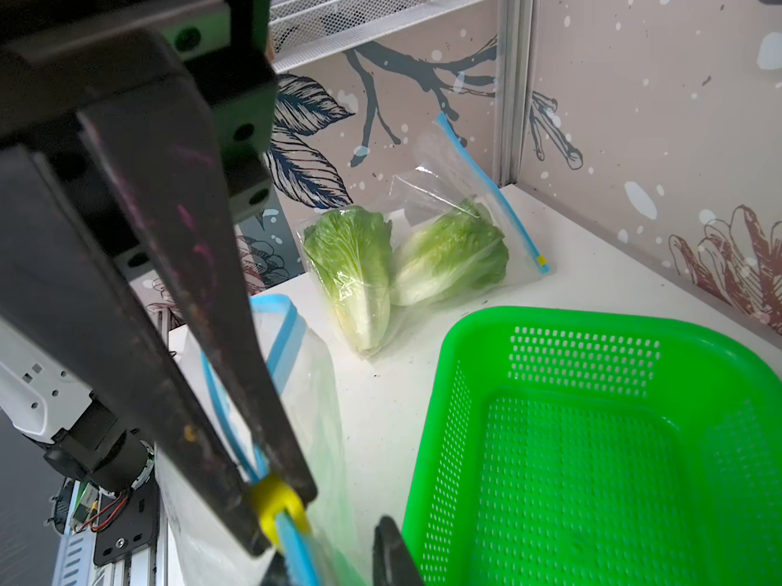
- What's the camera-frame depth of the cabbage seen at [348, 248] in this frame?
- about 20.2 inches
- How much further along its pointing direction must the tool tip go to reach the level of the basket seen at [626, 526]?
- about 6.9 inches
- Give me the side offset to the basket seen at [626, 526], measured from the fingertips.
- right 10.3 inches
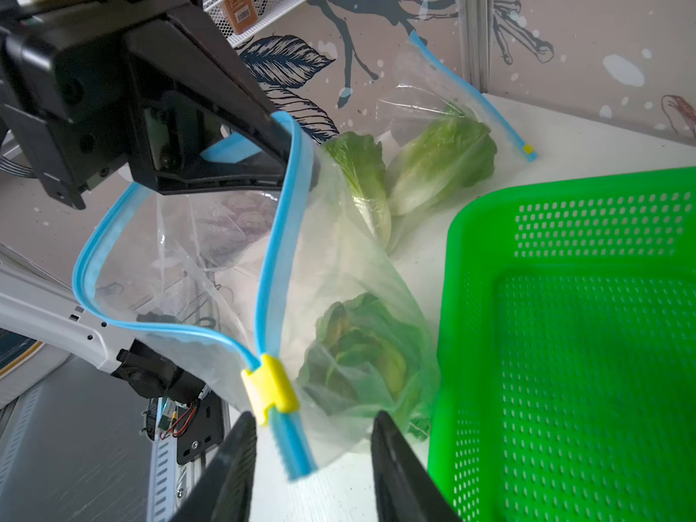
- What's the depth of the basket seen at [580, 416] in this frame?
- about 10.6 inches
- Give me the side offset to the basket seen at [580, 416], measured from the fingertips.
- right 9.7 inches
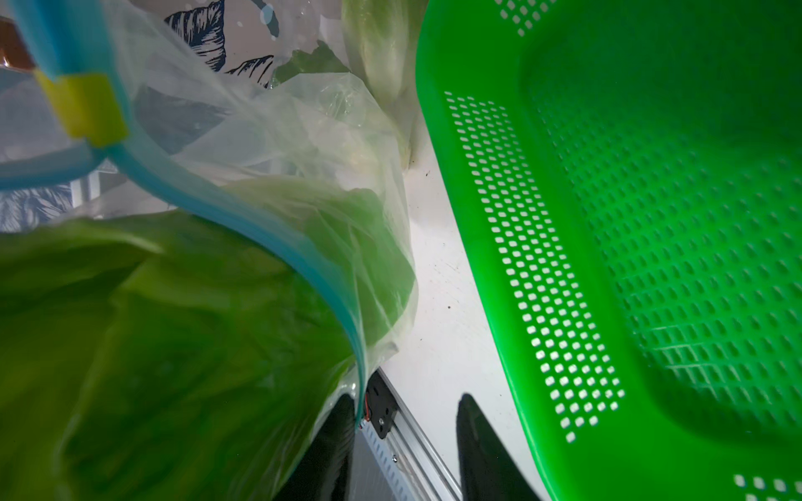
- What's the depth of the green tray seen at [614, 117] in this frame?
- about 8.2 inches
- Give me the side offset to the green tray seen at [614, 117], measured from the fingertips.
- right 6.1 inches
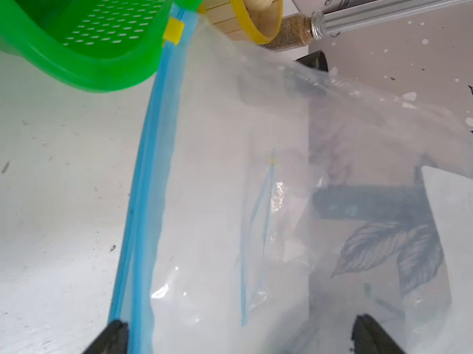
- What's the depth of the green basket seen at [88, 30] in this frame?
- about 8.9 inches
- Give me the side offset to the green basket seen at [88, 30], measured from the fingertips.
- left 4.3 inches
